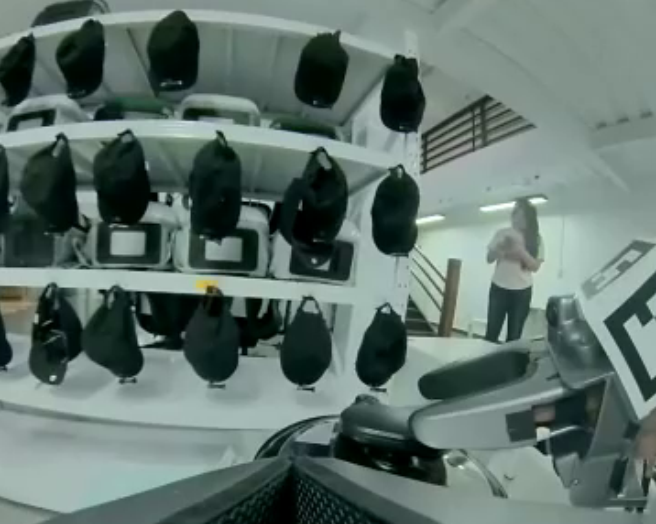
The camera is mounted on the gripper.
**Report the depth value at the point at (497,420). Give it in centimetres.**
13.1

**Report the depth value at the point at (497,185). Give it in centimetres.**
430.5

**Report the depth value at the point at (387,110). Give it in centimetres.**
86.0

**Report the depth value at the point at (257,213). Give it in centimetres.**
94.8

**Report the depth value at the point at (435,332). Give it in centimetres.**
415.9

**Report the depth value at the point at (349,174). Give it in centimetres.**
96.3

